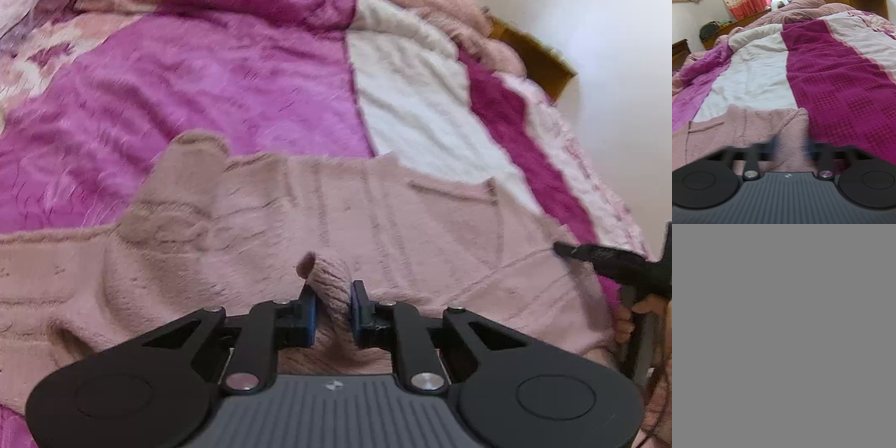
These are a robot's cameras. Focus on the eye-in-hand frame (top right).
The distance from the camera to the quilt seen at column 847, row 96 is 0.17 m.
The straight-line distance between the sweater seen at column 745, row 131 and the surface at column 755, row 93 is 0.10 m.
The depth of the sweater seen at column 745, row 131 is 0.19 m.
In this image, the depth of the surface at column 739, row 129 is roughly 0.19 m.
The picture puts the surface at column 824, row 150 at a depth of 0.08 m.
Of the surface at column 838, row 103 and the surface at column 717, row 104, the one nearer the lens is the surface at column 838, row 103.
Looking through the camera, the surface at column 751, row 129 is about 0.19 m away.
